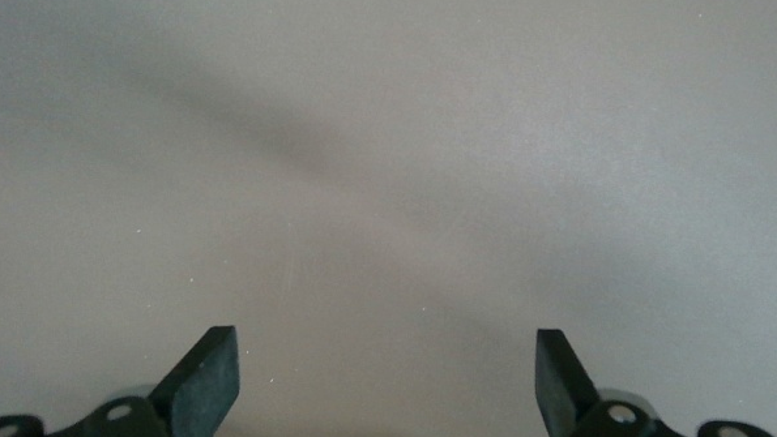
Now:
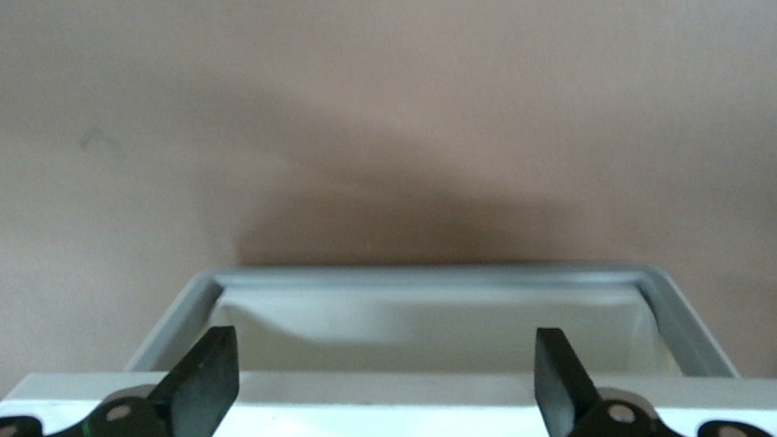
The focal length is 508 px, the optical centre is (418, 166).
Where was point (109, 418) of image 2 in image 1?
on the gripper
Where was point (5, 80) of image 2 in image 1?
out of view
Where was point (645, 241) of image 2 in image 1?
out of view
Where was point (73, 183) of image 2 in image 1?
out of view
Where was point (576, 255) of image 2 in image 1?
out of view
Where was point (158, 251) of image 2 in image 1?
out of view
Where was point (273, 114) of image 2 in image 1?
out of view
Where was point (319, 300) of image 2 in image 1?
out of view
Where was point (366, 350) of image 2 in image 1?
out of view
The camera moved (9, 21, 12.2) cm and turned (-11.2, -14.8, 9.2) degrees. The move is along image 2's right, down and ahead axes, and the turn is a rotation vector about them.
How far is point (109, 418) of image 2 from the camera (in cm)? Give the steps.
Same point in image 1: it moves with the camera, so can't triangulate
Estimated depth ≈ 10.3 cm
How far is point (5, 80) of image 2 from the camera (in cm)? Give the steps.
Same point in image 1: out of view, so can't triangulate
Estimated depth ≈ 29.0 cm
